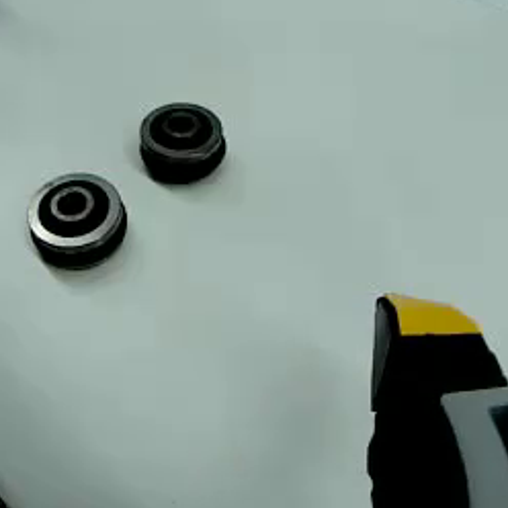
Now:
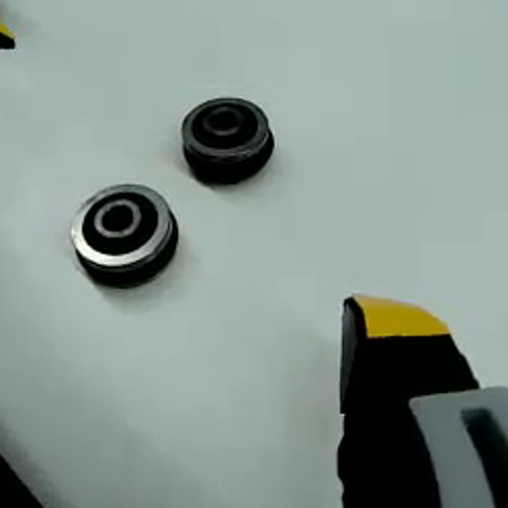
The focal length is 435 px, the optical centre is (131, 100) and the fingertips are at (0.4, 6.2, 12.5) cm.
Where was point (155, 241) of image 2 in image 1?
[104, 228]
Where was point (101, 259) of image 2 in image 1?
[52, 239]
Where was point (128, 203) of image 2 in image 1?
[82, 191]
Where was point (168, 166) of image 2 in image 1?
[124, 162]
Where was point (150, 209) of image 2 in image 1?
[103, 198]
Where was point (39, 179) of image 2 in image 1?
[0, 160]
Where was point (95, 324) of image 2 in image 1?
[42, 300]
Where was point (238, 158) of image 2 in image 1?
[191, 160]
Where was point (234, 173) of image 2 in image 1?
[186, 173]
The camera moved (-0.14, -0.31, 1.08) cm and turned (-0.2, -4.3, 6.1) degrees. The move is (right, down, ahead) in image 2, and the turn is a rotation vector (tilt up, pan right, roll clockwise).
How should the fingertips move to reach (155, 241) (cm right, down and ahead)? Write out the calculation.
Same point in image 1: (104, 228)
Lens distortion: too large to triangulate
Estimated depth ≈ 16.1 cm
Right of the camera ≈ 0.9 cm
Down from the camera ≈ 5.4 cm
From the fingertips = (right, down, depth) − fingertips = (0.9, 5.4, 16.1) − (0.4, 6.2, 12.5) = (0.5, -0.8, 3.6) cm
Would closing now pinch that exact spot? no
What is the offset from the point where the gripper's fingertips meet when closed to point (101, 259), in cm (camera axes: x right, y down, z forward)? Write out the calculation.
Same point in image 1: (52, 239)
Lens distortion: small
With the camera's turn undone = (52, 239) rotated by (0.2, 4.3, -6.1) degrees = (100, 242)
Disparity in y = 242 − 259 = -17 px
Pixels from centre = 242 − 100 = 142 px
Depth = (focal length × move down − pixels from centre × move ahead) / disparity = (435 × (-0.31) − 142 × 1.08) / (-17) = (-134.85 − 153.36) / (-17) = -288.21 / (-17) = 17.0 cm
Right of the camera ≈ -1.2 cm
Down from the camera ≈ 6.5 cm
From the fingertips = (right, down, depth) − fingertips = (-1.2, 6.5, 17.0) − (0.4, 6.2, 12.5) = (-1.6, 0.3, 4.5) cm
Would closing now pinch that exact spot? no
